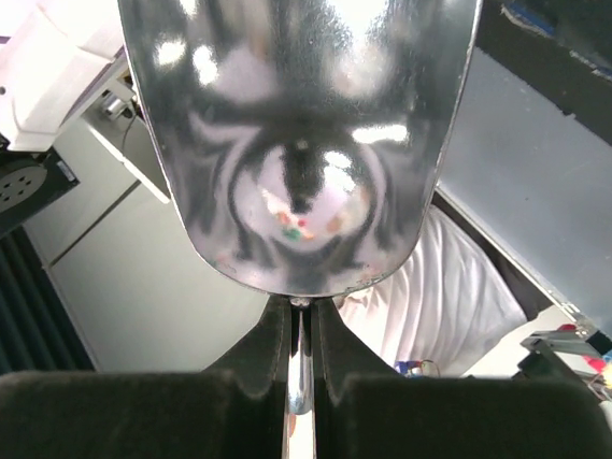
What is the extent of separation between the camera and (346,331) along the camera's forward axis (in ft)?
0.32

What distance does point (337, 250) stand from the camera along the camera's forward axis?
0.346 feet

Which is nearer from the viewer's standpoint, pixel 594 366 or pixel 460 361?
pixel 594 366

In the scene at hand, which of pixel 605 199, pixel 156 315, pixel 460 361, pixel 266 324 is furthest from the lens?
pixel 156 315

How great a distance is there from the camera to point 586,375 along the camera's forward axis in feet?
2.39

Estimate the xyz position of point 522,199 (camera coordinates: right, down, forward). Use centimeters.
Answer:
(24.4, -3.4, 47.4)

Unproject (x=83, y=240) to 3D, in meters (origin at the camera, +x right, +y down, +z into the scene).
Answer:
(-1.698, 0.083, 3.214)

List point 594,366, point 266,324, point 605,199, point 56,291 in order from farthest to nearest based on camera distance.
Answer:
point 56,291 → point 594,366 → point 605,199 → point 266,324

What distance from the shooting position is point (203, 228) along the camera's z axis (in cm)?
10.4

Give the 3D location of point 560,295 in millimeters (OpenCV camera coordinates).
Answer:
(372, 96, 607)

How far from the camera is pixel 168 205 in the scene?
304.2 cm

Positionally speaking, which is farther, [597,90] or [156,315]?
[156,315]

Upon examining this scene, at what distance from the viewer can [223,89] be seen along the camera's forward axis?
3.26 inches

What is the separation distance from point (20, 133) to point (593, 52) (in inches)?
16.55

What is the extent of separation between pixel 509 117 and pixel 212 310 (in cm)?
266.0

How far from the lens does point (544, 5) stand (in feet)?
0.81

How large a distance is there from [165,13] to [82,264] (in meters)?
3.54

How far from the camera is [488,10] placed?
286 mm

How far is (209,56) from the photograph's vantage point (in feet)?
0.26

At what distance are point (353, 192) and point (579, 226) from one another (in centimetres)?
40.1

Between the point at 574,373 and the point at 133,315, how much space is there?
9.254ft

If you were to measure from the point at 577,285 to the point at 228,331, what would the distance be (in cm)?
246.9
